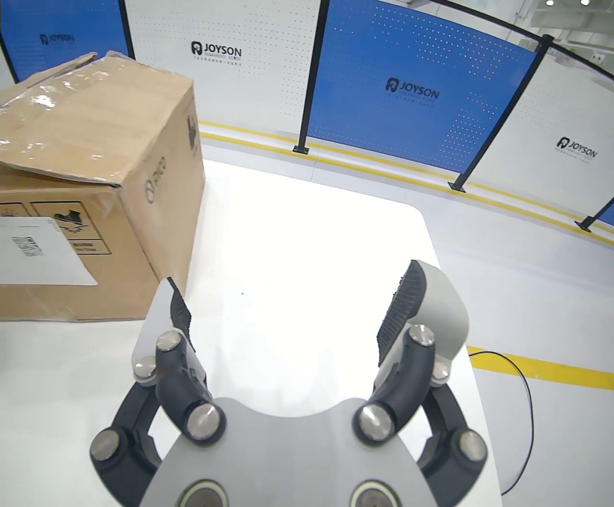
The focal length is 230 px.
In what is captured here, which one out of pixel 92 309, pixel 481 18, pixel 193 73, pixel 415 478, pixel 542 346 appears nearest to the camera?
pixel 415 478

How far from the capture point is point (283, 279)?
30.9 centimetres

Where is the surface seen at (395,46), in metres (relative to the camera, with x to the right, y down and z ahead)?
(0.656, -1.447, 1.517)

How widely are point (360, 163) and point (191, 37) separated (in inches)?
65.04

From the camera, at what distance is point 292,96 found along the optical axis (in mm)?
1863

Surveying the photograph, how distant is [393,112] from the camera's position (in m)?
1.82

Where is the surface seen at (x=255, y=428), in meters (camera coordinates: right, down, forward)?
(-0.011, 0.042, 0.056)

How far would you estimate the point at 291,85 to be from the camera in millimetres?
1803

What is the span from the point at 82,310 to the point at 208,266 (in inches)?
5.19

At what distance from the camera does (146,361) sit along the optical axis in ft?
0.26

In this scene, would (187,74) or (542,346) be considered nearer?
(542,346)

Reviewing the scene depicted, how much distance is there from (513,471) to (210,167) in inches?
49.13

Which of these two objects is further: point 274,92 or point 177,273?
point 274,92

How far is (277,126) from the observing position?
6.757 feet

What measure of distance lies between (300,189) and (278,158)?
160.4cm

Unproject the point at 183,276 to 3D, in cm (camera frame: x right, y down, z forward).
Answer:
(-13.8, 2.8, 27.2)

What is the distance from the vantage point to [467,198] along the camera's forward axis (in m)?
2.02

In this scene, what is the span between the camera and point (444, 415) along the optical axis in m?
0.07

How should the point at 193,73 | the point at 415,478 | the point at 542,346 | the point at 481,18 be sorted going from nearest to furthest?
the point at 415,478
the point at 542,346
the point at 481,18
the point at 193,73

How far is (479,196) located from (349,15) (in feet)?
5.80

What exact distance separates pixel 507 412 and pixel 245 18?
263.6 centimetres

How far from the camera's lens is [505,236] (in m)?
1.72

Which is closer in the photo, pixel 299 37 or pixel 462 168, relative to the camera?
pixel 299 37
